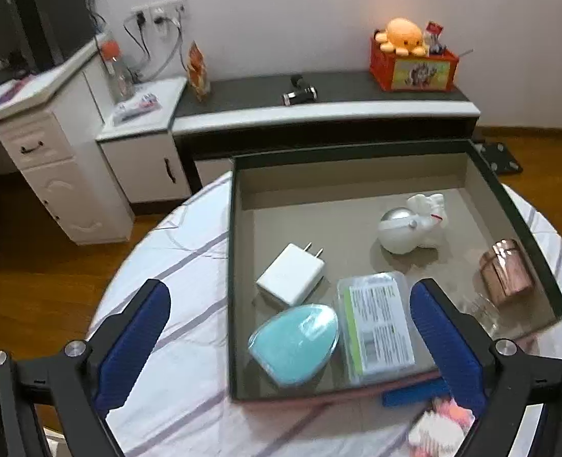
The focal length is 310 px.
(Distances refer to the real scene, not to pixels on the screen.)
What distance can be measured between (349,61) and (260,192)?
1117 mm

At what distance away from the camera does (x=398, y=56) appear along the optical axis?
95.9cm

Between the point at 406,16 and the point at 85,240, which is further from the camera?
the point at 85,240

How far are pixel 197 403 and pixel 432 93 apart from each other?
1276 mm

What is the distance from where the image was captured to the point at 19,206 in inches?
54.76

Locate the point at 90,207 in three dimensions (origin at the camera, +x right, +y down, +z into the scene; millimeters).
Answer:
(-716, -62, 1028)

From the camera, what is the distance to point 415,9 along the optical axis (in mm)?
988

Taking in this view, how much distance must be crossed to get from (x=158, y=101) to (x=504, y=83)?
1719 mm

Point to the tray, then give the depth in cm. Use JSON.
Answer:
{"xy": [514, 218], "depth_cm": 24.9}

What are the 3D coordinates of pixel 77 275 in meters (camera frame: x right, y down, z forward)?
(-0.856, 0.223, 1.120)

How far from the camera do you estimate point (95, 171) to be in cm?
97.5

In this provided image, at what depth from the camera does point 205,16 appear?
98.8 cm

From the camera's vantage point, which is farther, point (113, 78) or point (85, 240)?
point (85, 240)

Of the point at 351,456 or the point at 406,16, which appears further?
the point at 406,16

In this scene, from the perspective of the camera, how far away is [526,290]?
213 mm

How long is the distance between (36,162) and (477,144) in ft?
5.495

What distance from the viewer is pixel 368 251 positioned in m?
0.299

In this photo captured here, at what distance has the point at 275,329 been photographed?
225 millimetres
